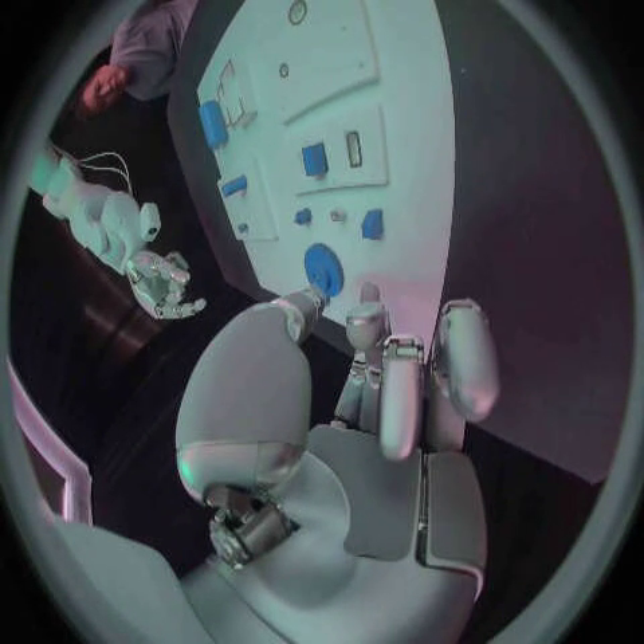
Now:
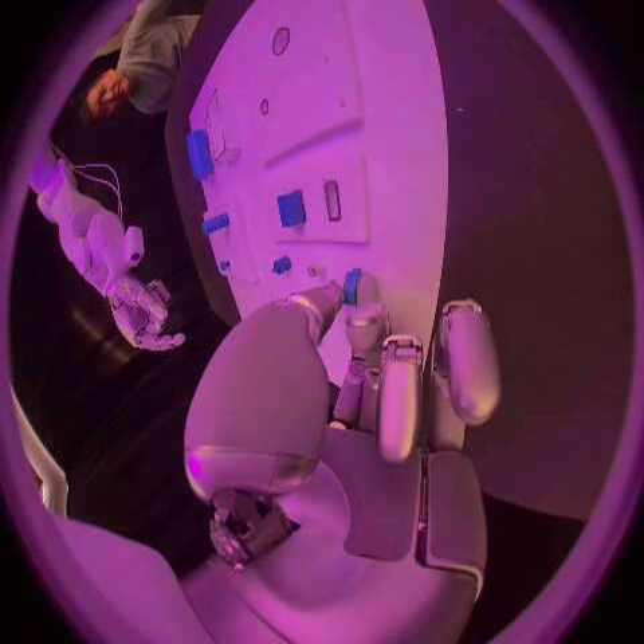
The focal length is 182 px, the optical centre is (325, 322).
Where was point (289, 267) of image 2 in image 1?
[309, 218]
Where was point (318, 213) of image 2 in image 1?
[340, 161]
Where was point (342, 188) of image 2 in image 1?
[363, 137]
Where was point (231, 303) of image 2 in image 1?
[247, 268]
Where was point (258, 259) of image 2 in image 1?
[277, 215]
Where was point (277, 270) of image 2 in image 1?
[298, 221]
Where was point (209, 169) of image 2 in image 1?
[224, 137]
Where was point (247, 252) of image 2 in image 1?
[266, 210]
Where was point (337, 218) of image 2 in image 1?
[358, 163]
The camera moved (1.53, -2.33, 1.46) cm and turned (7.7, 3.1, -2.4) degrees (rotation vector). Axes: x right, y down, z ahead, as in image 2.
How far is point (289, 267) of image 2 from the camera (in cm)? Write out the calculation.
Same point in image 1: (309, 218)
Lens distortion: too large to triangulate
Depth by eye ≈ 19.8 cm
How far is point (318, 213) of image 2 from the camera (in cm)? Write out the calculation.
Same point in image 1: (340, 161)
Lens distortion: too large to triangulate
Depth by eye ≈ 13.6 cm
